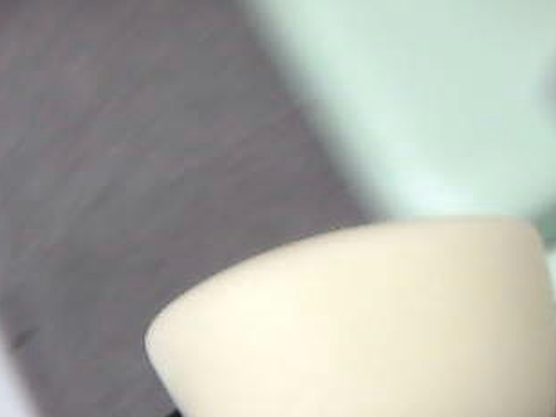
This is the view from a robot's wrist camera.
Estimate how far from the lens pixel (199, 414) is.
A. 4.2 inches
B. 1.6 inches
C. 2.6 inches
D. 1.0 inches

A

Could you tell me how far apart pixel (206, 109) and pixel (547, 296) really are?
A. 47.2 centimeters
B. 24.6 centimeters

B

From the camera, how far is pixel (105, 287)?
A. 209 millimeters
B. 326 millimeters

B

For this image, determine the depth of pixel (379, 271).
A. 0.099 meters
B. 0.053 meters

A

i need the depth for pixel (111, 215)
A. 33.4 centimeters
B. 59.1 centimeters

A

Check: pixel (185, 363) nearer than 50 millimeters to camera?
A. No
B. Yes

A

